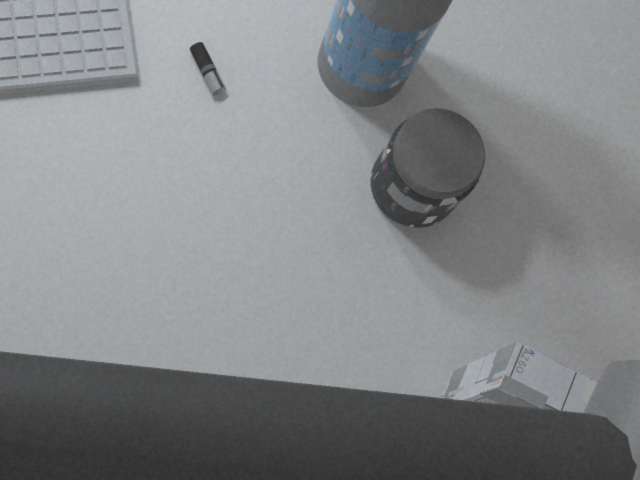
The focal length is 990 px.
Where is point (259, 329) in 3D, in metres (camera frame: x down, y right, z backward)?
(0.079, -0.053, -0.872)

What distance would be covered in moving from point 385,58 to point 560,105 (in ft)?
0.74

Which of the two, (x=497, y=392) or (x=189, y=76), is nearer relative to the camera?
(x=497, y=392)

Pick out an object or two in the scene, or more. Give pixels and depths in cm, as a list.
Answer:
- battery [207, 68]: 91.2 cm

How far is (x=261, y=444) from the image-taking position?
0.37 m

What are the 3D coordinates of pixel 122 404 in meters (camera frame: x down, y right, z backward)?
(0.061, -0.073, -0.366)

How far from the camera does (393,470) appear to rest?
383mm

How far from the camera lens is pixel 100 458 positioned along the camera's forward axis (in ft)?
1.17

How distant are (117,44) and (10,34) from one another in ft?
0.31

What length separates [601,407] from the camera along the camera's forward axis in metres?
0.44

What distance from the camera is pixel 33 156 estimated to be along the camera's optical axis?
88.0cm

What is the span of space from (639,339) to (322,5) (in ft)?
1.43

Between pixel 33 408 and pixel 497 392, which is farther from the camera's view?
pixel 497 392

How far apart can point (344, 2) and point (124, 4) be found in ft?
0.74

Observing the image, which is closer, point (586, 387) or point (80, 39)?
point (586, 387)

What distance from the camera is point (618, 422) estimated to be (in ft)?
1.40

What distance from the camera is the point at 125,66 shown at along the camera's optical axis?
0.90 metres

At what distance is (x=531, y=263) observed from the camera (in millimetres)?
928
